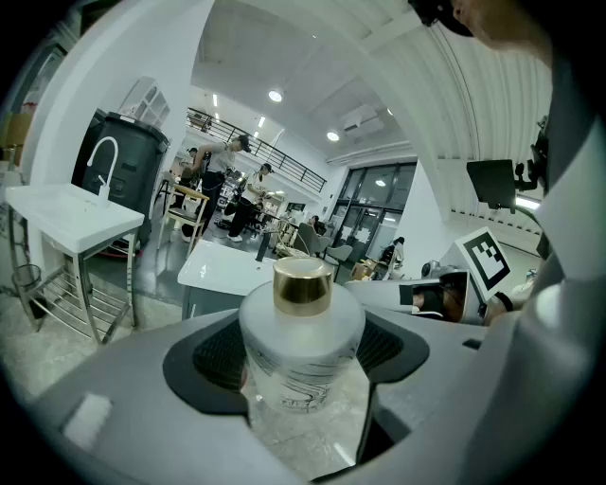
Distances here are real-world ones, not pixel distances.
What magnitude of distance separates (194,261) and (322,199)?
696.0cm

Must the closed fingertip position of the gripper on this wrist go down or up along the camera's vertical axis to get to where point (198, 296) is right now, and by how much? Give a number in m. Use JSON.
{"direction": "down", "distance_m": 0.141}

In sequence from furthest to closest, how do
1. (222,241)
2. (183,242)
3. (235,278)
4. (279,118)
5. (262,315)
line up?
(279,118) > (222,241) > (183,242) > (235,278) > (262,315)

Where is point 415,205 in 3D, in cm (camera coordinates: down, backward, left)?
(-101.1, -340.6, -320.9)

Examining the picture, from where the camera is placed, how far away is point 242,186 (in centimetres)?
247.6

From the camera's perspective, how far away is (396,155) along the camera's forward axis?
4060 millimetres

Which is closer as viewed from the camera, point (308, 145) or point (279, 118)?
point (279, 118)

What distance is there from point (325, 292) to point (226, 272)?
59.2 centimetres

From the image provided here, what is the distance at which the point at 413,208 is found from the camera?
3.435 m

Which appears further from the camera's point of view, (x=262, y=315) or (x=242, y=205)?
(x=242, y=205)

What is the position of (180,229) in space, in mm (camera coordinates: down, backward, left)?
(-164, -1789, 1855)

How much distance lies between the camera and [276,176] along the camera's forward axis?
5839 mm

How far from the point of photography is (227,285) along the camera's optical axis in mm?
479

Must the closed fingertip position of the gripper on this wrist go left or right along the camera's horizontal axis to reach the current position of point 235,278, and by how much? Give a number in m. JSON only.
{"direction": "left", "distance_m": 0.281}

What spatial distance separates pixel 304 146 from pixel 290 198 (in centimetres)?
266.0

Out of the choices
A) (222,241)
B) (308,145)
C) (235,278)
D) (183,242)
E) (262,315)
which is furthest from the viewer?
(308,145)

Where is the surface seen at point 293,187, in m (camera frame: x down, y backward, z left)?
(-2.427, -6.253, 0.428)

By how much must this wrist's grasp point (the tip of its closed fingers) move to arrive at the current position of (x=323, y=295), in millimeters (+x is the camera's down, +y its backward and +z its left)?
(-23, 34, -4)

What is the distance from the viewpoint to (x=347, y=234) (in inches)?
219.72

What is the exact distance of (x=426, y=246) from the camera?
293.0cm

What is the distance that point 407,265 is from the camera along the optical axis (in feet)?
10.468

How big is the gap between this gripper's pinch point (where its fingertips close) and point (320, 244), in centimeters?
153.6

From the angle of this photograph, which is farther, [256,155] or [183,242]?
[256,155]

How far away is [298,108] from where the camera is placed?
4.498 metres

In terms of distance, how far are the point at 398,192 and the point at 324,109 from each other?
13.558ft

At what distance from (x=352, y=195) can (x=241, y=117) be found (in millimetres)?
6163

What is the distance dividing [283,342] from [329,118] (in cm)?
676.7
